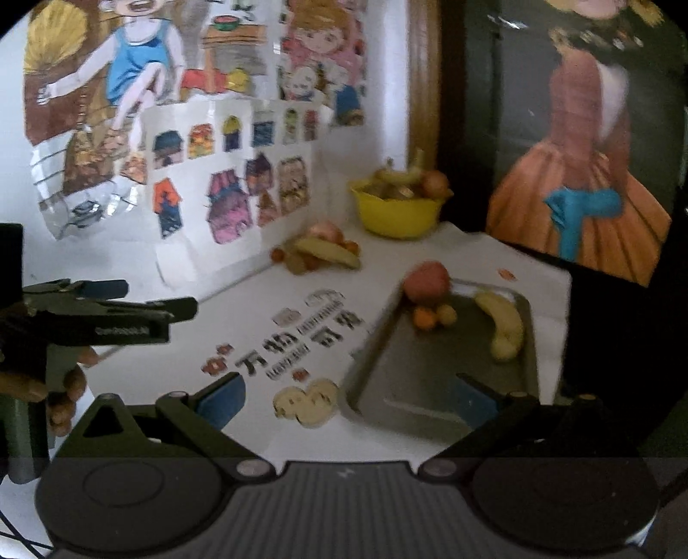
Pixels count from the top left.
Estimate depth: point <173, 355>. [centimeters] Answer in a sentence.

I'd say 36.8 cm.

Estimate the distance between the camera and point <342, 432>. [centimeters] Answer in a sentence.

The depth is 28.9 cm.

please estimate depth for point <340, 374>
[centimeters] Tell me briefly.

Roughly 35.4 cm from the viewpoint.

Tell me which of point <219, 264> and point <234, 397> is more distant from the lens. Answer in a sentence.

It's point <219, 264>.

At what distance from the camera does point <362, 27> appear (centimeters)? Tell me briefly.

Estimated at 51.2 cm.

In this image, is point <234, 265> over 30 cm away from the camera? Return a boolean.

true

